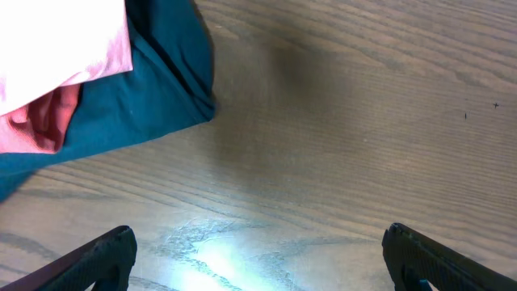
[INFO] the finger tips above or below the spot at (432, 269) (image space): Above
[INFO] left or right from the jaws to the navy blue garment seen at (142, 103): Left
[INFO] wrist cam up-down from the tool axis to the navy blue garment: Up: 0.9 centimetres
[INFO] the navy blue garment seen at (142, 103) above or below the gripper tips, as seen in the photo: Above
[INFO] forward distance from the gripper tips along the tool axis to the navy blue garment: 13.5 centimetres
